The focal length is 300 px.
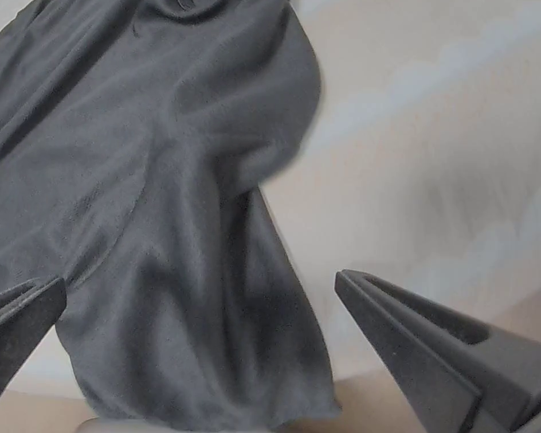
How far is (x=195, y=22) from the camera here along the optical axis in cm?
15.8

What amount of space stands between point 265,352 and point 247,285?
0.028 meters

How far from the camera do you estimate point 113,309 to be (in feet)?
0.440

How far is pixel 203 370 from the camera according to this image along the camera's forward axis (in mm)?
124

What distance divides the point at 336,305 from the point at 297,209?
42 millimetres

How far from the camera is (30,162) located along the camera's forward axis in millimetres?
170

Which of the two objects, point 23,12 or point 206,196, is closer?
point 206,196

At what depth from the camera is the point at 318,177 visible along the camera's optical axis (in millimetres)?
131

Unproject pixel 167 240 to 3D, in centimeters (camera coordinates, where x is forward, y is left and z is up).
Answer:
(12.7, 4.4, -1.2)

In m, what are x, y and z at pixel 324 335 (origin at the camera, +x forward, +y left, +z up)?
(0.124, -0.023, -0.048)

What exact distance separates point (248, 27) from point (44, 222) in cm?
17.1

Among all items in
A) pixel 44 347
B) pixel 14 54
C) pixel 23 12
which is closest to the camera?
pixel 44 347

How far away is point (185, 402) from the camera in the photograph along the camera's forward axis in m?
0.126

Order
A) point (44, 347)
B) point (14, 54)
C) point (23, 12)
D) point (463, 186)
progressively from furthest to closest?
1. point (23, 12)
2. point (14, 54)
3. point (44, 347)
4. point (463, 186)

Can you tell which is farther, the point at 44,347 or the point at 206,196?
the point at 44,347

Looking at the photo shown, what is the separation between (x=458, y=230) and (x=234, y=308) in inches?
3.68

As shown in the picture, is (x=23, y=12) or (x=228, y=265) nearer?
(x=228, y=265)

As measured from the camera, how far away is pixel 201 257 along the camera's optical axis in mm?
124

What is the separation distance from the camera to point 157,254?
13.2 centimetres

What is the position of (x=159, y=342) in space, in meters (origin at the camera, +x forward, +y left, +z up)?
(0.127, 0.046, -0.058)

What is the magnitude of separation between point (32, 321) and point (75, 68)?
0.641 feet

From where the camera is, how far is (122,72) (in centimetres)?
16.4

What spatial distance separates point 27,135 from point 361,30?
249mm
